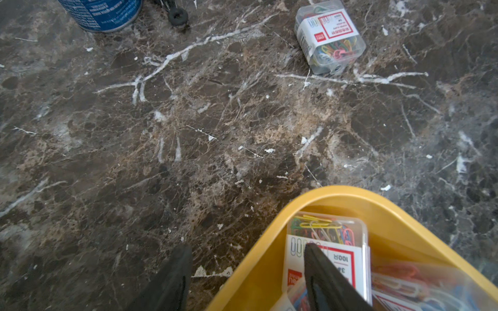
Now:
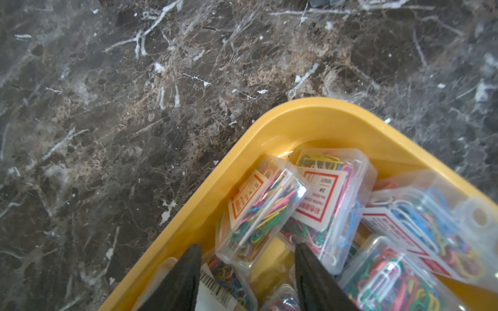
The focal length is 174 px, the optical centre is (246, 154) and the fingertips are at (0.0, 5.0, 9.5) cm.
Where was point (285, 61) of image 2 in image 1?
[291, 122]
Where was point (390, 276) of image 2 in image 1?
out of view
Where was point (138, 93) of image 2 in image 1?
[133, 143]
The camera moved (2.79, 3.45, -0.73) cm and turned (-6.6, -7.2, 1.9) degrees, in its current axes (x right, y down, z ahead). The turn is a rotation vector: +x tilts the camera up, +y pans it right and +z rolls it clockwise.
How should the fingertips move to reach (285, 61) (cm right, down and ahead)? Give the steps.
Match in image 1: (291, 122)
Lens distortion: small, but non-square pixels can throw off triangulation
Depth by eye ≈ 17.6 cm
Right of the camera ≈ 3.9 cm
Down from the camera ≈ -8.9 cm
Offset = (right, down, depth) − fingertips = (3.9, -8.9, 17.6) − (0.0, 5.0, 9.5) = (3.9, -13.9, 8.1) cm
Between the fingers? no
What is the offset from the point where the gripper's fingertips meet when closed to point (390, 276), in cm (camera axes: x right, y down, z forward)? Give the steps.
Match in image 1: out of view, so can't triangulate
Depth by eye ≈ 9.5 cm
Right of the camera ≈ 7.9 cm
Down from the camera ≈ 6.2 cm
Offset = (right, down, depth) − fingertips = (7.9, 6.2, 9.5) − (0.0, 5.0, 9.5) = (7.9, 1.2, 0.0) cm
Between the fingers? no
